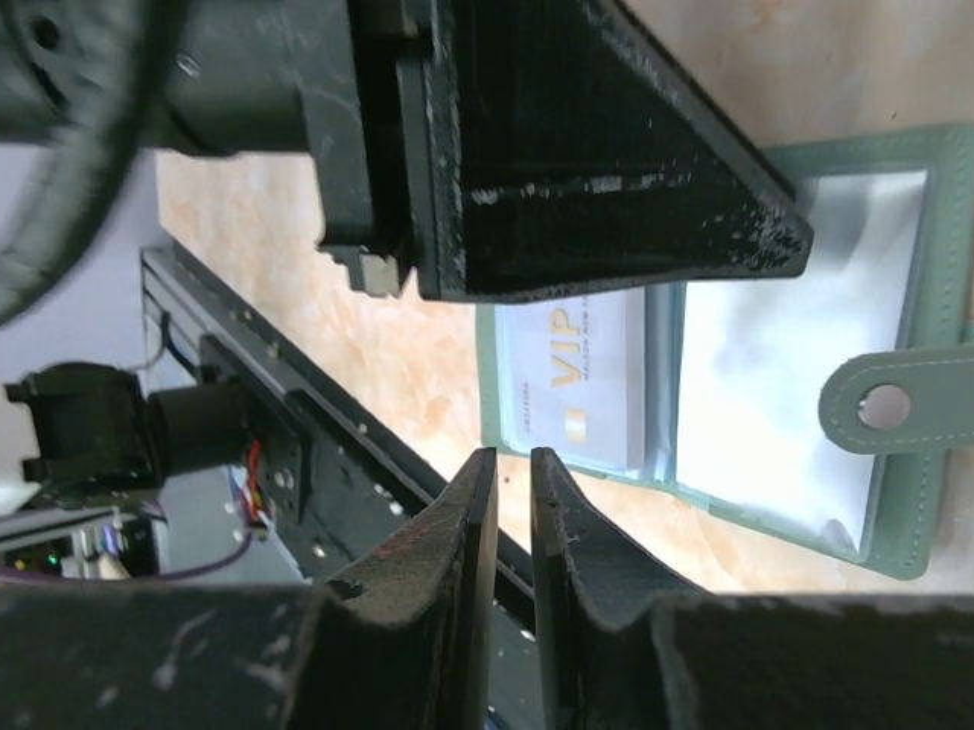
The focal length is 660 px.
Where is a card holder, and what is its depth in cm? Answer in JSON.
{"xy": [913, 399], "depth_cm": 13.2}
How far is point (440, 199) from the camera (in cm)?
12.4
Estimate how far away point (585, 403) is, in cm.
22.8
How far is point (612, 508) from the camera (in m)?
0.235
